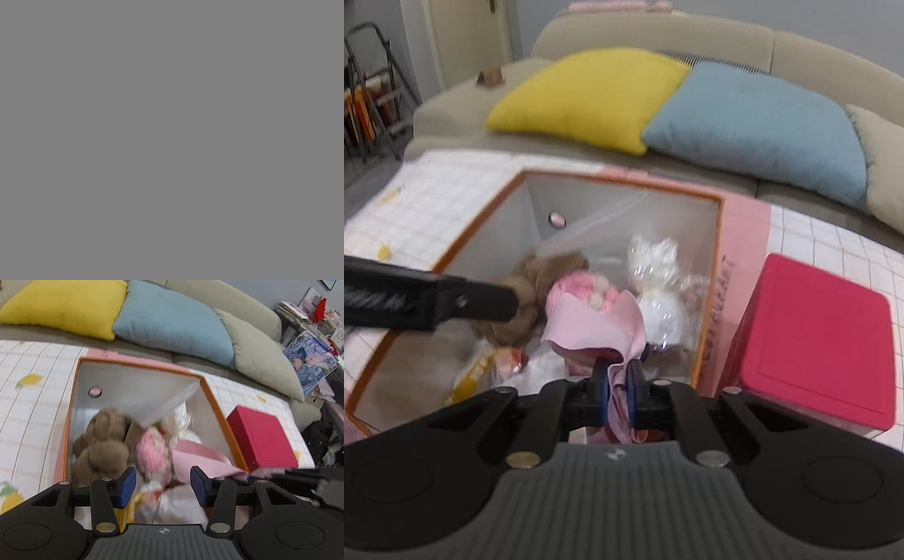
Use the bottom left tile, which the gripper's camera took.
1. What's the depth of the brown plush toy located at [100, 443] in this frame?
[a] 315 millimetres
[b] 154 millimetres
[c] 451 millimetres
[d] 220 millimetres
d
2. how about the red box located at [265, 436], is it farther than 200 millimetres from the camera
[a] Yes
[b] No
a
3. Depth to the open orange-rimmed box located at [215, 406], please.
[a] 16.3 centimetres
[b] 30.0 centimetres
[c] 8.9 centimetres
b
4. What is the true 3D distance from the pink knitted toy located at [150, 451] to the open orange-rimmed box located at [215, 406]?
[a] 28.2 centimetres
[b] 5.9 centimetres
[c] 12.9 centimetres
c
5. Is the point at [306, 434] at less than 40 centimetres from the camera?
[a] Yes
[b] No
b
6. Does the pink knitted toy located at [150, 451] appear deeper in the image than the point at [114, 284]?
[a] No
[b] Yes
a
